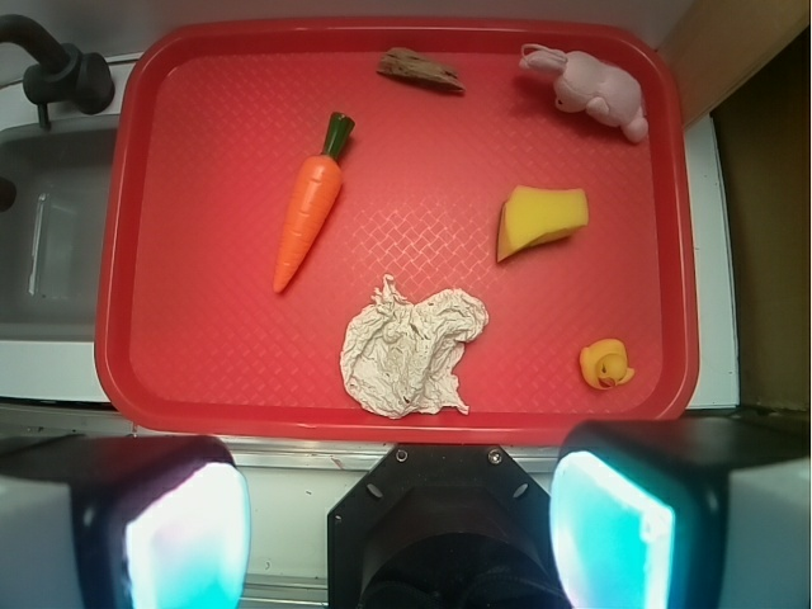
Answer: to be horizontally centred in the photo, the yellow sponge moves left.
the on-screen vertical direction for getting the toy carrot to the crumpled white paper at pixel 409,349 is down
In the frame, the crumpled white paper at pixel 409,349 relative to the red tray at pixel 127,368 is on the right.
